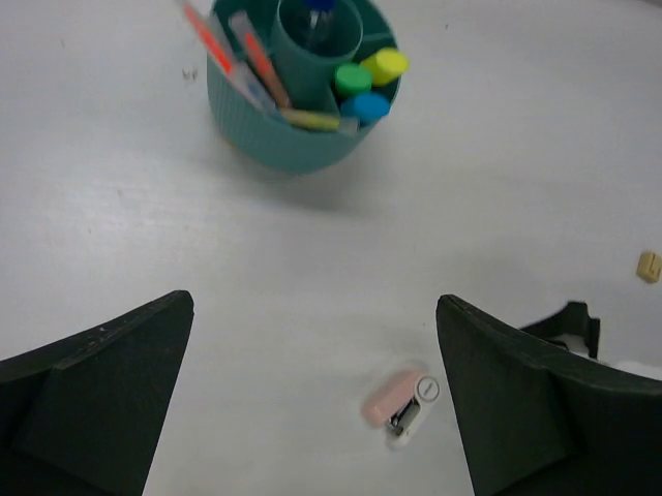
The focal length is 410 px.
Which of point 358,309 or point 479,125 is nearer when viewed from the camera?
point 358,309

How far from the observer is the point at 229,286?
0.340 metres

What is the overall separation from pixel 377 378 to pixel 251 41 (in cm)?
28.4

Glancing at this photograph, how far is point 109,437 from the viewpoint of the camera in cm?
9.5

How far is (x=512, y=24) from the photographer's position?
1.699 feet

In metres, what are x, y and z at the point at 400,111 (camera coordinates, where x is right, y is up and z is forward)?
(0.079, 0.154, 0.434)

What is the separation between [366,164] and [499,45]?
0.264m

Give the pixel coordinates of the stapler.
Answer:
(402, 402)

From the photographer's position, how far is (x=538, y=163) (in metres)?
0.477

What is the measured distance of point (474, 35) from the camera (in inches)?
19.39

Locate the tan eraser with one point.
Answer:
[650, 266]

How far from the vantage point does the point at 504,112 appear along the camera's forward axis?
18.87 inches

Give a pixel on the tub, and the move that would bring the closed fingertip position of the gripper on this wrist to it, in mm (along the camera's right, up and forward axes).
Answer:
(279,146), offset (-29, 96, 145)

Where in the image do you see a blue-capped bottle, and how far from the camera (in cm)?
[314, 16], 28.7 cm

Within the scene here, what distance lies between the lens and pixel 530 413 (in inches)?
3.15

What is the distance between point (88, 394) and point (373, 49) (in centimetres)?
31.6

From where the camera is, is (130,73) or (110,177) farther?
(130,73)

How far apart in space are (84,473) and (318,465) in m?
0.276

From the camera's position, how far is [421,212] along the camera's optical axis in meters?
0.412

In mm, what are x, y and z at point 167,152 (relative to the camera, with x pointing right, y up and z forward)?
(-139, 89, 349)

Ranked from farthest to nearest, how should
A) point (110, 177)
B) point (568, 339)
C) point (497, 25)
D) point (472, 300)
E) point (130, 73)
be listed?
point (497, 25)
point (472, 300)
point (130, 73)
point (110, 177)
point (568, 339)
